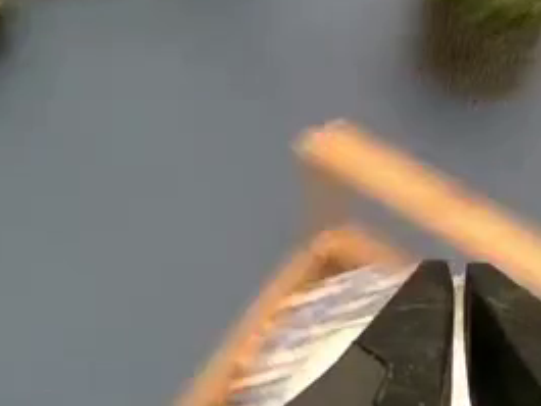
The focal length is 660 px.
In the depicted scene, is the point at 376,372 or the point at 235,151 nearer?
the point at 376,372

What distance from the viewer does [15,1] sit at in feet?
2.306

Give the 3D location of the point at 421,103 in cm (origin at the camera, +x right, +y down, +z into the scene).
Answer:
(14.6, -9.7, 62.1)

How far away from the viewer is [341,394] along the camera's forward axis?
6.4cm

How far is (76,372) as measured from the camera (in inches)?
20.65

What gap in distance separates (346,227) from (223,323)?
12.7 centimetres

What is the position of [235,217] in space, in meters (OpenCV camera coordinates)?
(-0.026, 0.012, 0.576)

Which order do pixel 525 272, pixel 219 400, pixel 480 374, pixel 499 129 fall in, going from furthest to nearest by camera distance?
pixel 499 129 > pixel 219 400 > pixel 525 272 > pixel 480 374

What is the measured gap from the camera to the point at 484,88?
604mm

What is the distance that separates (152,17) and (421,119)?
289 mm

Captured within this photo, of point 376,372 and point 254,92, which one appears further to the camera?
point 254,92

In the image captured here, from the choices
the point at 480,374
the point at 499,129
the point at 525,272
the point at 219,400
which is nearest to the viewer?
the point at 480,374

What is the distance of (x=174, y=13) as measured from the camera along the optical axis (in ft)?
2.252

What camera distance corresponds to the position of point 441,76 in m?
0.611

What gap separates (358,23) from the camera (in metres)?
0.670

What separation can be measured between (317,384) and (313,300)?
40.5 centimetres

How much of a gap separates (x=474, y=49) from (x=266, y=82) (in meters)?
0.200

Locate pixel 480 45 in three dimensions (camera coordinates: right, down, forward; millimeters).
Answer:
(186, -139, 557)

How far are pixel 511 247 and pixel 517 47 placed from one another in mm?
264

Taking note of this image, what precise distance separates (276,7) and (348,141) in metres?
0.321

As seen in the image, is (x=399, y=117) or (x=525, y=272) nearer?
(x=525, y=272)

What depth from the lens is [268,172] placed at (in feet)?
1.949

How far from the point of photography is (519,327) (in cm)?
7.5
